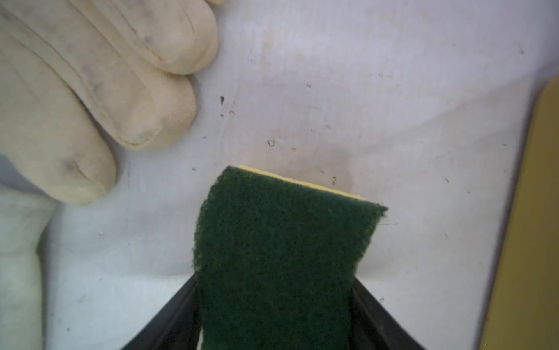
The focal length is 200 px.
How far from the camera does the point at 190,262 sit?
0.103 m

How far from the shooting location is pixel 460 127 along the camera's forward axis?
0.333 ft

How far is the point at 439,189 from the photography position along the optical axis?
104 millimetres

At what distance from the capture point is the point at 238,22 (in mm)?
92

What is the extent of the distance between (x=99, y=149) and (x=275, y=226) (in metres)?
0.086

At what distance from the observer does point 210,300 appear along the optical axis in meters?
0.076

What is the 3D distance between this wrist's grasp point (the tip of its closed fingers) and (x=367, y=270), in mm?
52

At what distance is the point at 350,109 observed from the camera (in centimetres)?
9.8

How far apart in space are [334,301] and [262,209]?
4.3cm

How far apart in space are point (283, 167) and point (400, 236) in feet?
0.239

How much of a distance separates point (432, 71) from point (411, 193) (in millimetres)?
58

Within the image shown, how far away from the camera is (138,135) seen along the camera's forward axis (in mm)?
89

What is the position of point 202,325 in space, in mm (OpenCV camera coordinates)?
(-28, 56, 76)

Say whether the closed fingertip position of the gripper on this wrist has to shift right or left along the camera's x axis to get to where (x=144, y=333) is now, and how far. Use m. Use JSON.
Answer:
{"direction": "left", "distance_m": 0.040}

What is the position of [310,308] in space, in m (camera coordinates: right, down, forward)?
(0.014, 0.049, 0.075)

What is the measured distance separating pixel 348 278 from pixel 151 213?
0.315 feet

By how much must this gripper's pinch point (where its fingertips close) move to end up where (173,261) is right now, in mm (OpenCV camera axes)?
(-53, -7, 8)

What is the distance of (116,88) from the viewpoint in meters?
0.085

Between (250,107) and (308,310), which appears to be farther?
(250,107)

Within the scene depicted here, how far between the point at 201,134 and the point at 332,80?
6.9cm

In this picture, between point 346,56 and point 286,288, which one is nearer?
point 286,288

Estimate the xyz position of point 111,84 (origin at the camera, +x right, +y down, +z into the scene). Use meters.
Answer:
(-0.071, -0.036, 0.085)

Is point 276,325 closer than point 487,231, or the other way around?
point 276,325

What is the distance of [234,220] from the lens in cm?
7.5

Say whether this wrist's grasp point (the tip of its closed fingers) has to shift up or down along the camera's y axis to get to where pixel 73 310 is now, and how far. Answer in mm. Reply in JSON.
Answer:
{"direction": "down", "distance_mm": 18}
